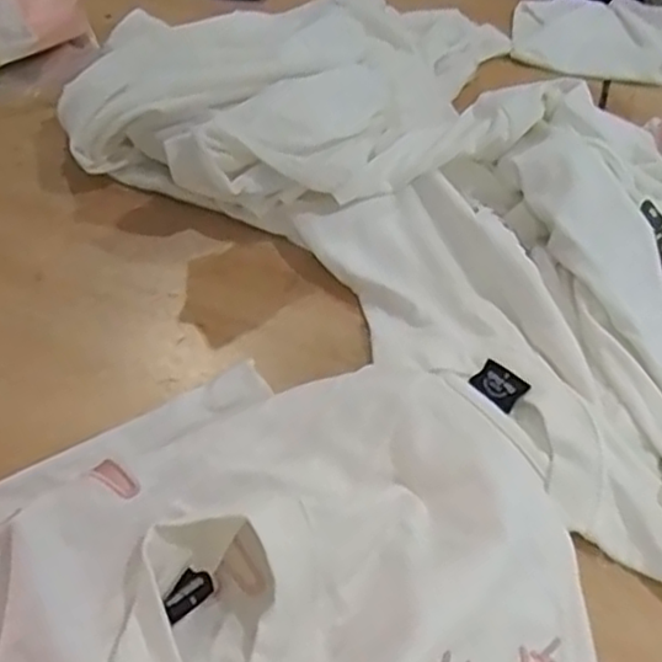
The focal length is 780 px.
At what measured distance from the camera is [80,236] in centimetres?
65.3

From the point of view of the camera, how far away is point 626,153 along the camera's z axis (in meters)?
0.649

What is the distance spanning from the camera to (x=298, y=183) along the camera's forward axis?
2.092 ft

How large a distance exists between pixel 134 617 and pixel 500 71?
0.719m

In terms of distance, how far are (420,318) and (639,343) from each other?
0.158 meters

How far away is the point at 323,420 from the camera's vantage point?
1.681ft

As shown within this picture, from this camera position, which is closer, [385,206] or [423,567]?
[423,567]

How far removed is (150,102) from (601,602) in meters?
0.506

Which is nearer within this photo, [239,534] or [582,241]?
[239,534]

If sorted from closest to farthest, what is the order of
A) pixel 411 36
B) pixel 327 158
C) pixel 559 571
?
pixel 559 571 → pixel 327 158 → pixel 411 36

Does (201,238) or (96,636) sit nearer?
(96,636)

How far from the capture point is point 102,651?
398mm

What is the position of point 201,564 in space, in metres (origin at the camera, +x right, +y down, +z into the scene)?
(-0.073, 0.130, 0.448)

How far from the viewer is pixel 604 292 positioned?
569mm

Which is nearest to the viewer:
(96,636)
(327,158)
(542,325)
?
(96,636)

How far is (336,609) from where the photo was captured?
0.440 m

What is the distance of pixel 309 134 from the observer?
64.8 centimetres

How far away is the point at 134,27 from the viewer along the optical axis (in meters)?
0.768

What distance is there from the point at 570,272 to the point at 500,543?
0.775ft

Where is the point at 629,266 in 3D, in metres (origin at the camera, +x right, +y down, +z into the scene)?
(0.223, -0.049, 0.579)

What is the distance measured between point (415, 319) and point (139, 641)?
299 mm

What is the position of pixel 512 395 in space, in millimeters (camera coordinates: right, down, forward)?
(128, 45, 552)

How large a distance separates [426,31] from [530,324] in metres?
0.455
